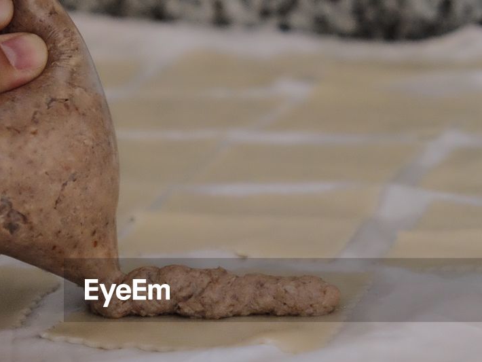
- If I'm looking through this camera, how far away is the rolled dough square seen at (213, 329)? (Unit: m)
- It's roughly 0.530 metres from the lens.
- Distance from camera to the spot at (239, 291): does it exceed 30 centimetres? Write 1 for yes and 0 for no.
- 1
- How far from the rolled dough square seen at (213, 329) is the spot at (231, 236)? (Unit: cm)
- Looks like 11.8 centimetres.
